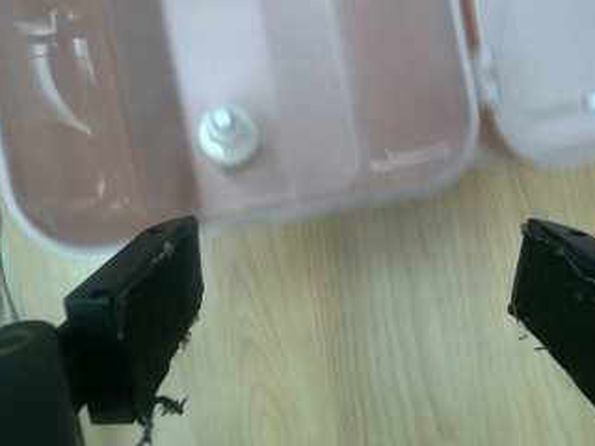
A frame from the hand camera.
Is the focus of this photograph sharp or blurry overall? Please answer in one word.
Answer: Blurry
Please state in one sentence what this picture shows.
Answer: The picture shows a gripper's view of an open plastic container holding a small white object on a wood-grained surface.
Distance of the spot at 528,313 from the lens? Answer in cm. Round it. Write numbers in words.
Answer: nine centimetres
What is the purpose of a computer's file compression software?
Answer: It reduces the size of files so that they occupy less storage space and can be transferred more quickly.
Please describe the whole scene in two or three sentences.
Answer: A translucent, pinkish plastic container lies on a light wood-grained surface, with a small, round white object inside it. Part of a similar pale plastic piece is visible at the upper right. The black jaws of a gripper extend into view from the left and right edges.
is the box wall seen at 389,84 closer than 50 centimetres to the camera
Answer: yes
